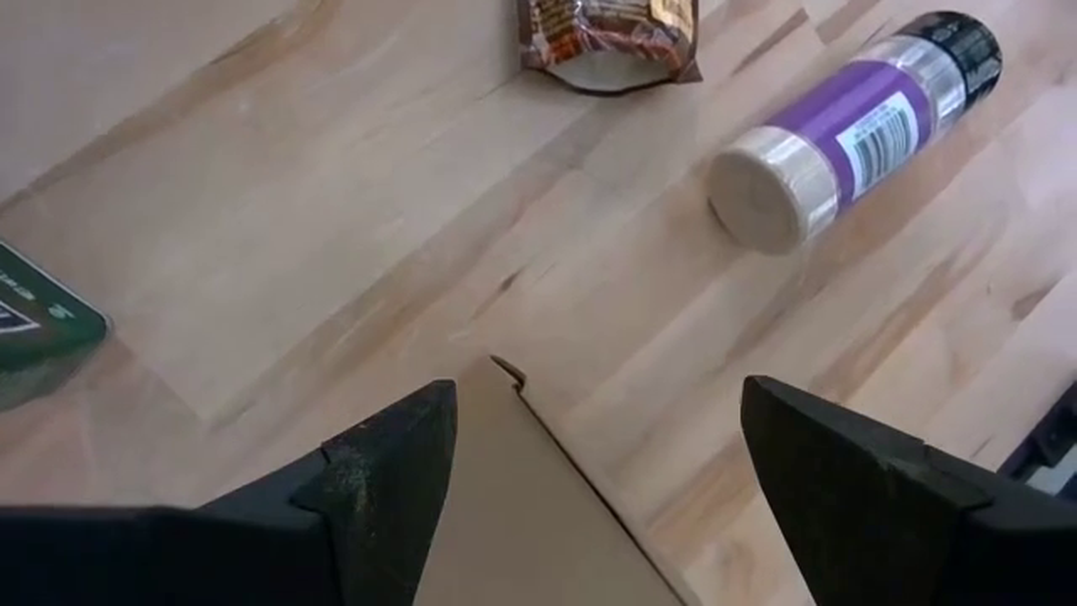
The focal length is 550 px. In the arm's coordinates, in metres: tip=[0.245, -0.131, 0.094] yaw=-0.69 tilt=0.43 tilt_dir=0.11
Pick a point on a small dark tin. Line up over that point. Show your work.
Small dark tin: at (34, 329)
Where the gripper would land: (486, 347)
Gap right in the picture ≈ -0.127 m
Gap up in the picture ≈ 0.012 m
Picture right, in the arm's axes = (cos(yaw), sin(yaw)) = (cos(-0.69), sin(-0.69)) = (0.771, -0.637)
Picture up, in the arm's axes = (-sin(yaw), cos(yaw)) = (0.637, 0.771)
Move = gap right * picture right + gap up * picture up = -0.127 * (0.771, -0.637) + 0.012 * (0.637, 0.771) = (-0.090, 0.090) m
Target = tip + move = (0.245, -0.131) + (-0.090, 0.090) = (0.155, -0.041) m
Length of the move = sqrt((-0.090)^2 + 0.090^2) = 0.127 m
Lined up before the move (within 0.02 m)? 0.127 >= 0.02, so no
